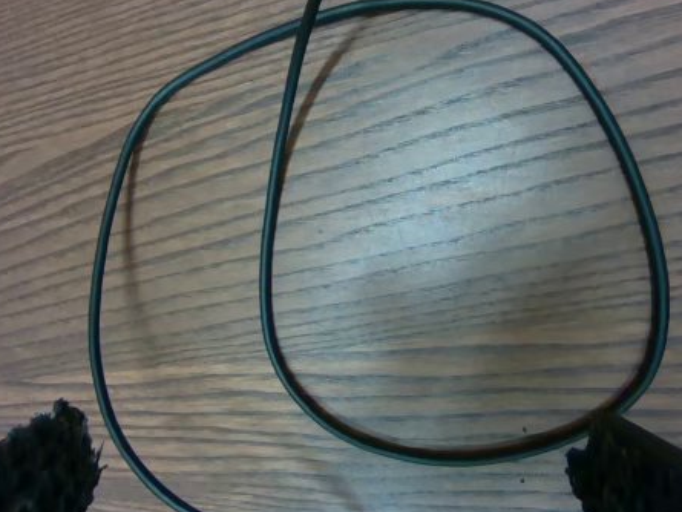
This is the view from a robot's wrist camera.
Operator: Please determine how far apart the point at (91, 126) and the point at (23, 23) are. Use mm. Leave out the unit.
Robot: 68
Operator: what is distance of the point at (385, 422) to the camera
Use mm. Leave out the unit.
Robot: 212
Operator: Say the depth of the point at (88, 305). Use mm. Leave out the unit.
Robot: 251
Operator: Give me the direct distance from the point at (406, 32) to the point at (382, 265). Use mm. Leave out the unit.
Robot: 96
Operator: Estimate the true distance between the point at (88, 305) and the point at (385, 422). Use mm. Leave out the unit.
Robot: 158
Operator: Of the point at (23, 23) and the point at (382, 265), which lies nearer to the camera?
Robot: point at (382, 265)
